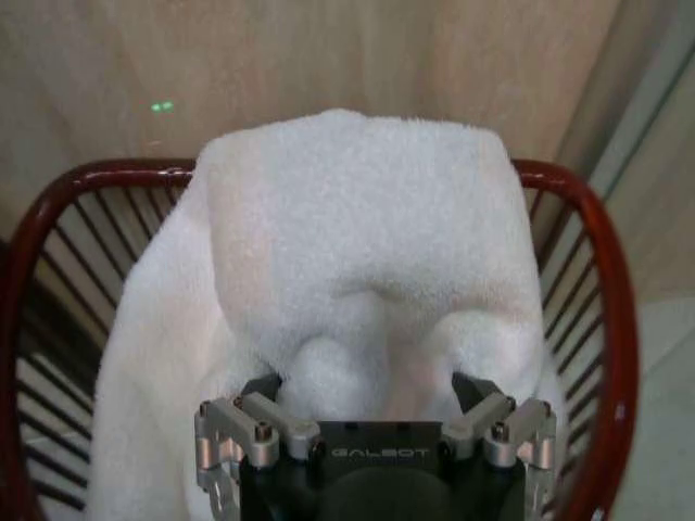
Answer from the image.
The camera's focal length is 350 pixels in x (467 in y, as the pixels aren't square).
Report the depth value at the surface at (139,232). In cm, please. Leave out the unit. 29.1
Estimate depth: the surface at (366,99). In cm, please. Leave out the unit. 28.2
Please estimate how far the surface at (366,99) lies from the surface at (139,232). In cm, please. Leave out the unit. 20.3
